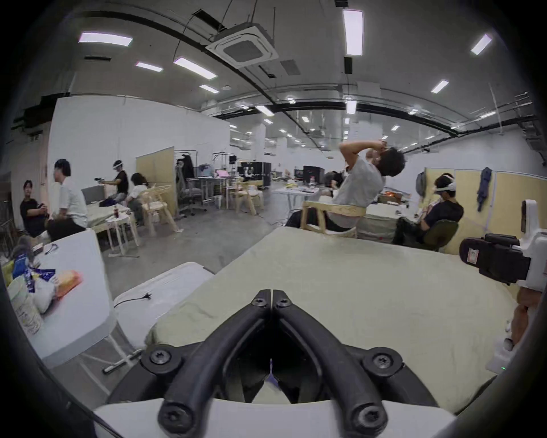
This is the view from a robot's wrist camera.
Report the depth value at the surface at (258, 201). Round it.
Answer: ~387 cm
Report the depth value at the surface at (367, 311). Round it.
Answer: ~46 cm
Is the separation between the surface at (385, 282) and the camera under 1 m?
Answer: yes
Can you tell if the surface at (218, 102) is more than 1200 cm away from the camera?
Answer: no
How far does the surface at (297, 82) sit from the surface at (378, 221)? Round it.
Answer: ~706 cm
